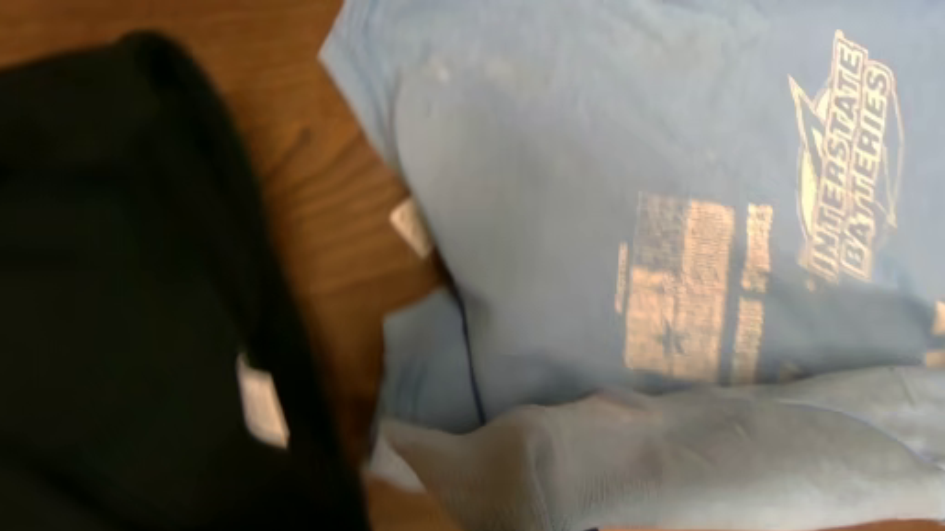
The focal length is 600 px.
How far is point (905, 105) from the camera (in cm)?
30.3
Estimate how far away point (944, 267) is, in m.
0.310
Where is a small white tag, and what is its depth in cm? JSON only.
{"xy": [257, 386], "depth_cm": 21.1}
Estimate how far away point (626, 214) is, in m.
0.300
